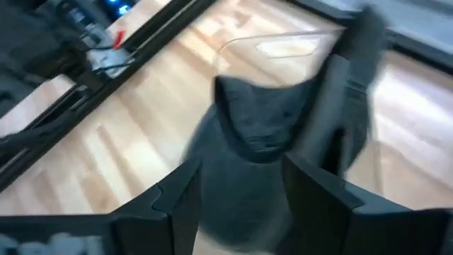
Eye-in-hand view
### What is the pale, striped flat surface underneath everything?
a wooden tabletop

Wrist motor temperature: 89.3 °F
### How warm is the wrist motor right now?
The wrist motor is at 89.3 °F.

### I need the offset from my fingertips to the spot located at (283, 45) along my own left/right, up/down and forward/back axes. Report lengths in cm. Roughly is fine. Say it as you would aloud.
right: nine centimetres, then up: five centimetres, then forward: thirty-two centimetres

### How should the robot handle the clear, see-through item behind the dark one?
Move it slowly and gently, since its clear edges are hard to see.

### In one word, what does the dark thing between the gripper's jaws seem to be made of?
Fabric

